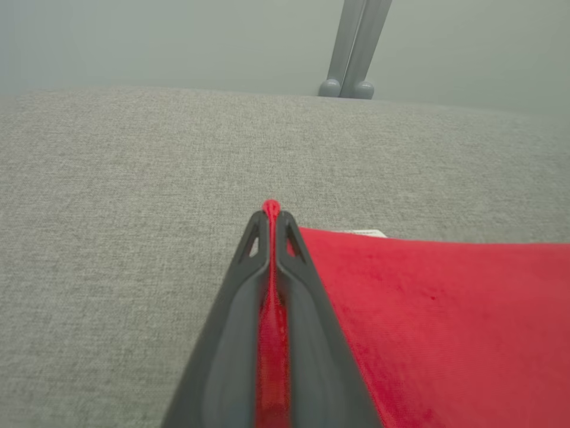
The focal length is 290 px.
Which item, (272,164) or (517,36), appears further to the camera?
(517,36)

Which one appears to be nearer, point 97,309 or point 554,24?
point 97,309

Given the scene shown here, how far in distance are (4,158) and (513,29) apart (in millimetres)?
696

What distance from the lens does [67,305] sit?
0.365 feet

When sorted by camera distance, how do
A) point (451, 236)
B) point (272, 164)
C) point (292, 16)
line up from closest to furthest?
point (451, 236)
point (272, 164)
point (292, 16)

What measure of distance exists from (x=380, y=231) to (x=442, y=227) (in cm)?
3.5

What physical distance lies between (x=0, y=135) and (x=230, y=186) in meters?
0.169

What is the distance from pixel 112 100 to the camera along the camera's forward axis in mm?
213

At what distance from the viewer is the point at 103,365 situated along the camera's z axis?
0.330 ft

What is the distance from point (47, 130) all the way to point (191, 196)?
12.4 cm

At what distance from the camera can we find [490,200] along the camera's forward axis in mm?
177

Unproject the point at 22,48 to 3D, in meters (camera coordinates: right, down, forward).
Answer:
(-0.459, -0.291, 0.445)

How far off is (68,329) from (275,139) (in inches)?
5.97

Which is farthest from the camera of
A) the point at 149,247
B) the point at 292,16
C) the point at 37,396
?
the point at 292,16

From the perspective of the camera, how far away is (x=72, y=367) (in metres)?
0.099

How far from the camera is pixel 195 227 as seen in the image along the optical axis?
0.463 feet

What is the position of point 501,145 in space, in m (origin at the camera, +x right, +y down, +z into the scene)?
(0.161, -0.051, 0.222)

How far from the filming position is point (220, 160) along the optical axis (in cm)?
17.4

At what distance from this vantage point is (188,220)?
5.63 inches

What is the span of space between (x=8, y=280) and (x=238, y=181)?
0.117 metres

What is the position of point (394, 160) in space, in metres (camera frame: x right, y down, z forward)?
(0.071, -0.035, 0.193)

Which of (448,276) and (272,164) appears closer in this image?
(448,276)

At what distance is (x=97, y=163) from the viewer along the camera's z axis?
6.40 inches
